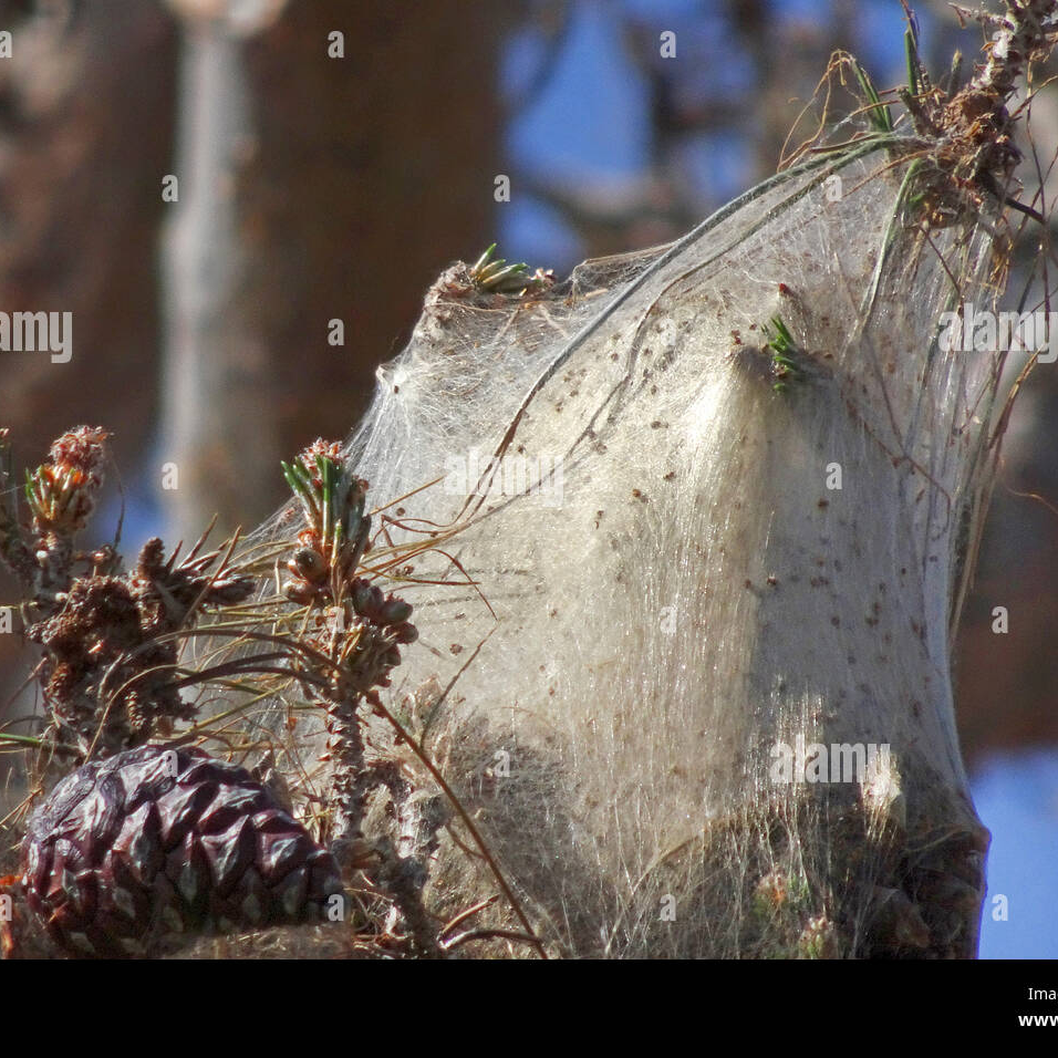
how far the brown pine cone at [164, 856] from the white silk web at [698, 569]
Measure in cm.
15.9 cm
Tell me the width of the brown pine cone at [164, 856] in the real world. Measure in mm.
38 mm
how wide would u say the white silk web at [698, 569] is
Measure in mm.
170 mm
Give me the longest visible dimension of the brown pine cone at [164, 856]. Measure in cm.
6.6 cm
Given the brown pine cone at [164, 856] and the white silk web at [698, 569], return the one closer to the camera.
the brown pine cone
